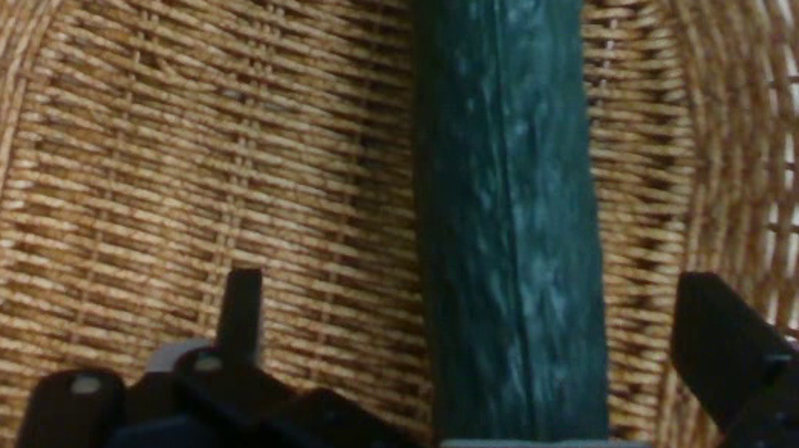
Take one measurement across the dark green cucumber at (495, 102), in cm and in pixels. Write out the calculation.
Physical size ≈ 3.7 cm
Edges: (417, 107), (585, 98)
Size in the image = sqrt((585 - 417)^2 + (107 - 98)^2) = 168 px
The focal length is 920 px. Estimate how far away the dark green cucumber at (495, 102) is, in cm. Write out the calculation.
Distance = focal length * physical size / size in the image = 920 * 3.7 / 168 = 20.3 cm
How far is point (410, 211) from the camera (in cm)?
23.4
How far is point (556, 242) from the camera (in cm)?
19.3
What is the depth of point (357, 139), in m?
0.237
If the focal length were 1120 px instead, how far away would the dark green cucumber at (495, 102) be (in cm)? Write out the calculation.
Distance = focal length * physical size / size in the image = 1120 * 3.7 / 168 = 24.7 cm
